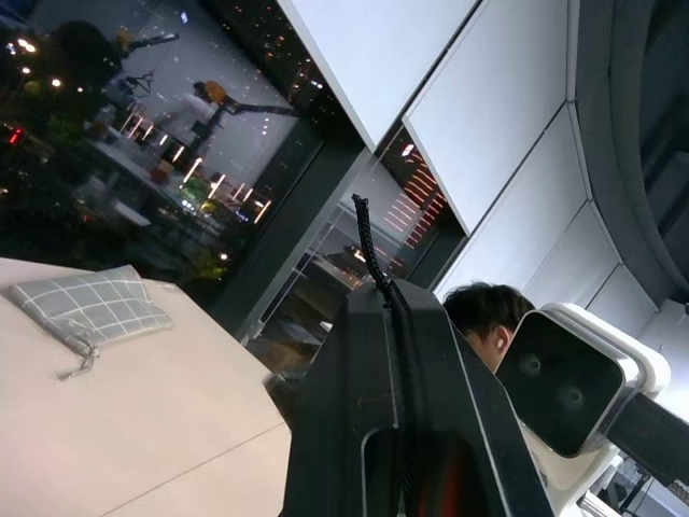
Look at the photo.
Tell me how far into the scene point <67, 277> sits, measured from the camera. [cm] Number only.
55.5
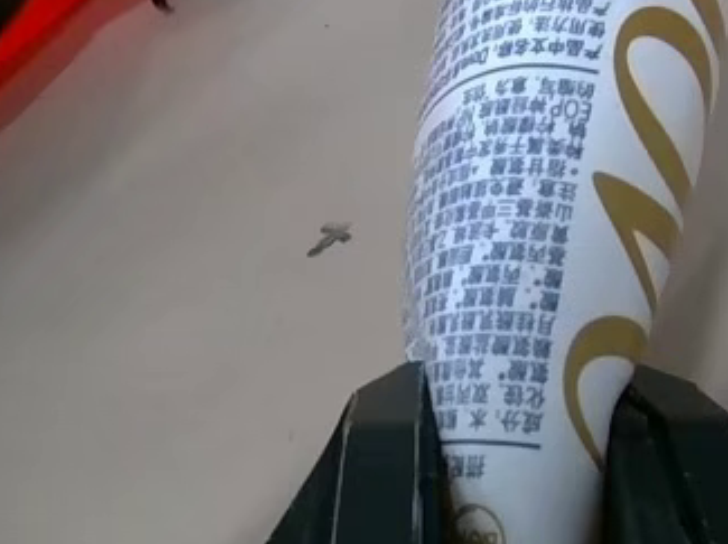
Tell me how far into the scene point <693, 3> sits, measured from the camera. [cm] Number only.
9.1
